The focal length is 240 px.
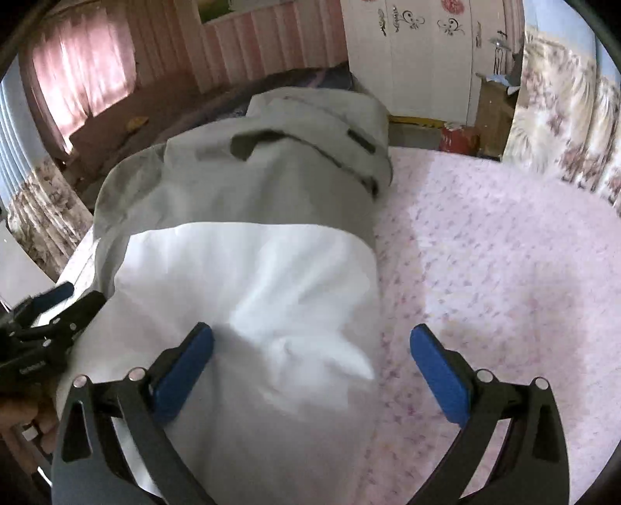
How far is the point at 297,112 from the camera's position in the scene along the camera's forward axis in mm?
175

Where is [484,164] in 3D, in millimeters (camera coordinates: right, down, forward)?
(225, -115, 231)

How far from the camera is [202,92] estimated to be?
2421 millimetres

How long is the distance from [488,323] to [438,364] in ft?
0.267

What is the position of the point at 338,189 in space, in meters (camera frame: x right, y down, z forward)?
(0.018, -0.041, 0.148)

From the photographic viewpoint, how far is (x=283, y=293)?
10.8 centimetres

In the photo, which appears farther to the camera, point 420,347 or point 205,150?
point 205,150

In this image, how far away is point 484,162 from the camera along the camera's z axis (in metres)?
0.235

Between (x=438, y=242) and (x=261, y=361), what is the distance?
0.155 metres

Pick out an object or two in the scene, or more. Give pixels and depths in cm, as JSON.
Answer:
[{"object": "pink floral sheet", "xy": [504, 253], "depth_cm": 15.2}]

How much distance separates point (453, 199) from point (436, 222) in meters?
0.044

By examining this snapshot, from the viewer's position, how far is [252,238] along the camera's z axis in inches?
4.73

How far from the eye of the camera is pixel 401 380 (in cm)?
11.5

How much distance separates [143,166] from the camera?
0.188 metres

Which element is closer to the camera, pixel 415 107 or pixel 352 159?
pixel 352 159

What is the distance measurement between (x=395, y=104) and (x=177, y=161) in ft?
7.891

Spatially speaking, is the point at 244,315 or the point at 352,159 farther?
the point at 352,159

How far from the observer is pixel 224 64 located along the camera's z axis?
7.360 feet
